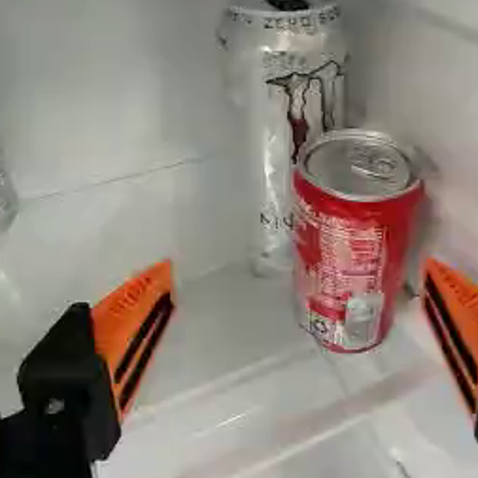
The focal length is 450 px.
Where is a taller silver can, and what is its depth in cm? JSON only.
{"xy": [280, 106], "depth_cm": 21.0}
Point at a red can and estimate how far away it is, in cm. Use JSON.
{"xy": [352, 240], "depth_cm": 18.1}
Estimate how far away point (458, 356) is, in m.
0.151
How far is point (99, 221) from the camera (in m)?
0.383
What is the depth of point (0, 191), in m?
0.302
